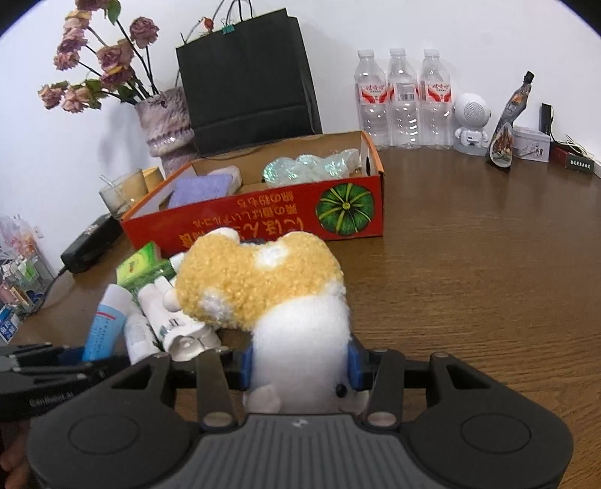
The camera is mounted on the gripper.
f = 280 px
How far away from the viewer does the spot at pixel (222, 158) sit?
18.4 inches
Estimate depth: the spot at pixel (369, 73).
17.4 inches
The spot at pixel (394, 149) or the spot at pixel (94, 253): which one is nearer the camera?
The spot at pixel (94, 253)
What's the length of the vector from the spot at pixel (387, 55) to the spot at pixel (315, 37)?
6.1 inches
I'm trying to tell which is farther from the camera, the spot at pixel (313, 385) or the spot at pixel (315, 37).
The spot at pixel (315, 37)
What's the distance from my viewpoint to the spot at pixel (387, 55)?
16.9 inches
